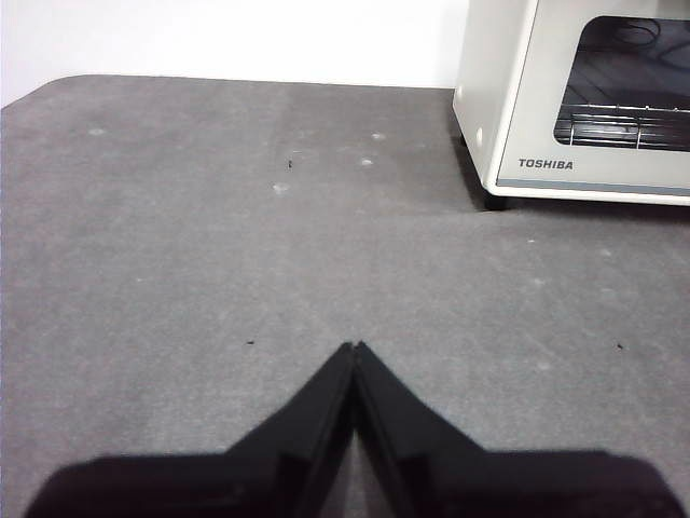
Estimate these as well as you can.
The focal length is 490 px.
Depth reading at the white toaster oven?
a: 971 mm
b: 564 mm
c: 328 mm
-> c: 328 mm
